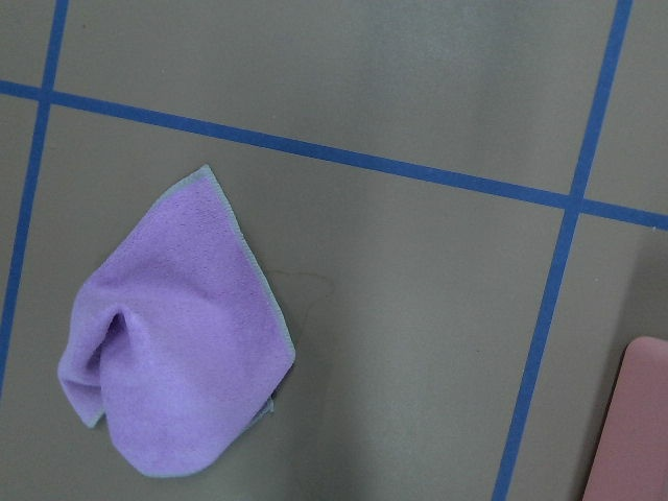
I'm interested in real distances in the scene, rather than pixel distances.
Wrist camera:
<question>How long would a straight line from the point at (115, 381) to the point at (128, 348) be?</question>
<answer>1.1 inches</answer>
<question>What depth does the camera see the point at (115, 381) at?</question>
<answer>13.1 inches</answer>
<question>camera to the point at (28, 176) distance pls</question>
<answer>14.7 inches</answer>
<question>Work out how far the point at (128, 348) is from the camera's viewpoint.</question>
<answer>12.9 inches</answer>
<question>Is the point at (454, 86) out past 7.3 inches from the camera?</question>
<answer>Yes</answer>
